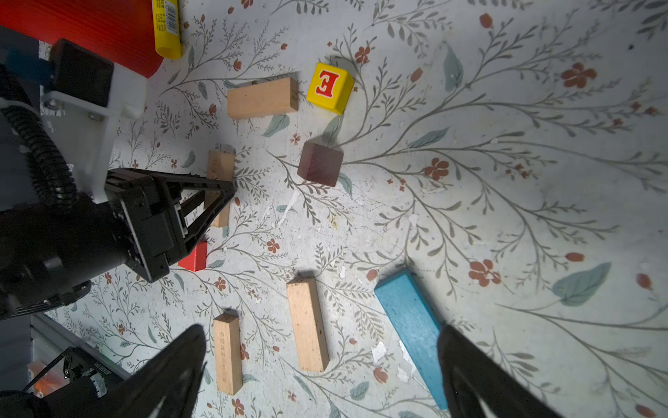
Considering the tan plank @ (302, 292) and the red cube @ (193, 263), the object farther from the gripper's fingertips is the red cube.
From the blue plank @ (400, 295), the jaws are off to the left as seen in the photo.
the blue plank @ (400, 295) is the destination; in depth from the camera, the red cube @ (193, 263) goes closer
